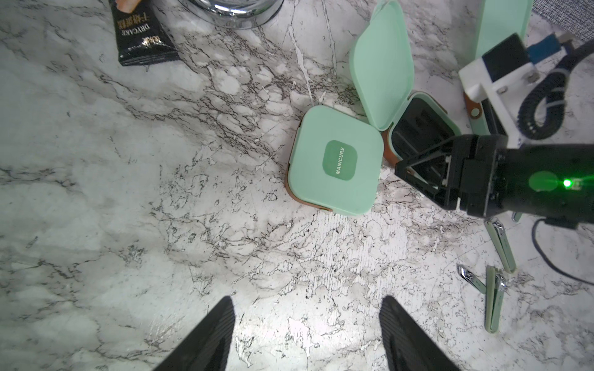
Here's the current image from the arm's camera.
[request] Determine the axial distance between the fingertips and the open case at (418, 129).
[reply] 21.4 centimeters
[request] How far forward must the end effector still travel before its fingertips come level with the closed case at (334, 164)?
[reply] 15.3 centimeters
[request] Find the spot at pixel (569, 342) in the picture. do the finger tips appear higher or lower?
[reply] higher
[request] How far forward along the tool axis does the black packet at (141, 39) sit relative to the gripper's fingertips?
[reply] 18.0 centimeters
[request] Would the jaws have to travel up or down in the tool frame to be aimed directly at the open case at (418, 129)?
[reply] up
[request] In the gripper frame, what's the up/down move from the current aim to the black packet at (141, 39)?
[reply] 11.9 centimeters up
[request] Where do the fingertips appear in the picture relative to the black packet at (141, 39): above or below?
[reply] below
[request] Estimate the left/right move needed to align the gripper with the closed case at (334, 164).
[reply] 3.6 centimeters right
